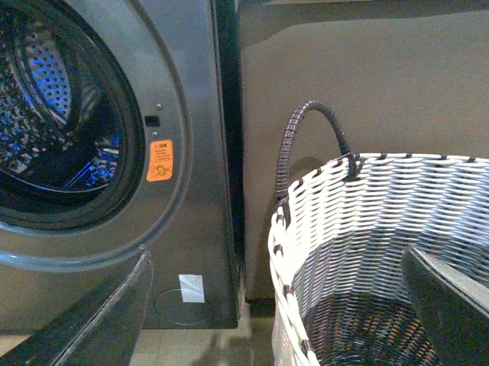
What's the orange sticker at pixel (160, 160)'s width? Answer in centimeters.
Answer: 3.3 centimeters
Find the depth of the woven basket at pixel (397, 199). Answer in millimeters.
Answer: 406 millimeters
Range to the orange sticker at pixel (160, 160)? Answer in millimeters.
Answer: 417 millimeters
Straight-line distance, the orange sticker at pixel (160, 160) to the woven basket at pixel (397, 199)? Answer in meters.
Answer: 0.325 meters
